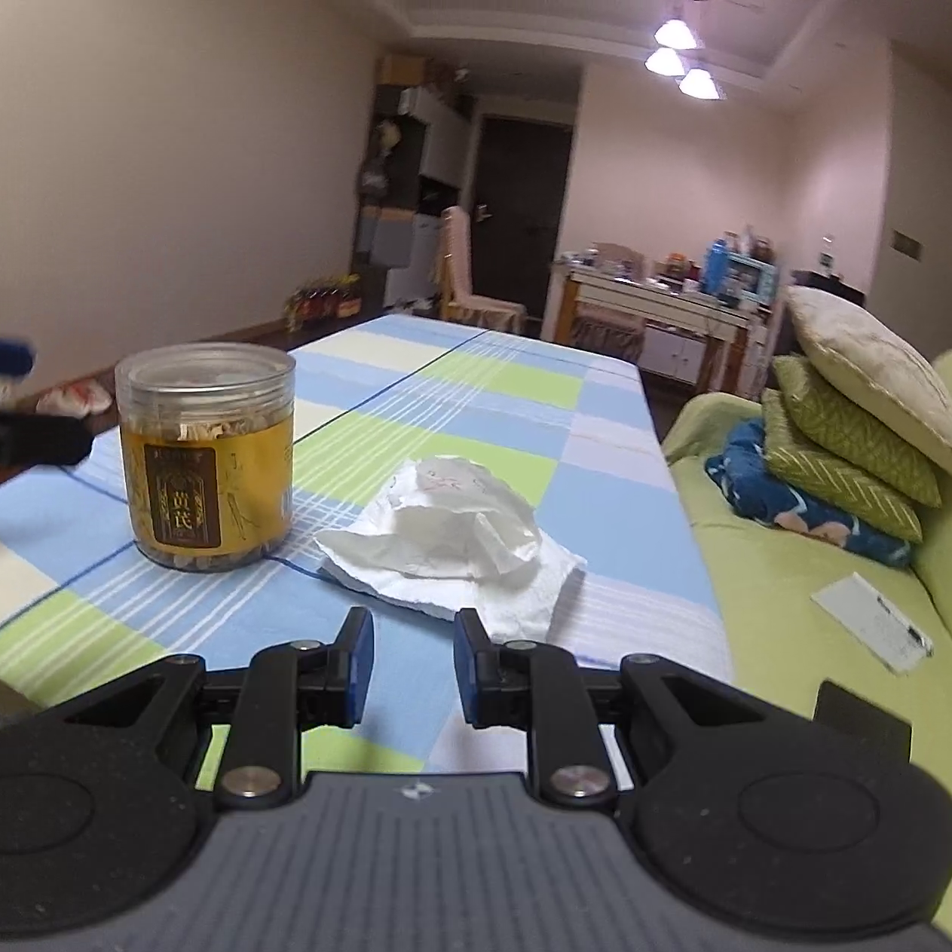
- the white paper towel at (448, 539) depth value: 0.250 m
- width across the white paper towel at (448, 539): 0.069 m
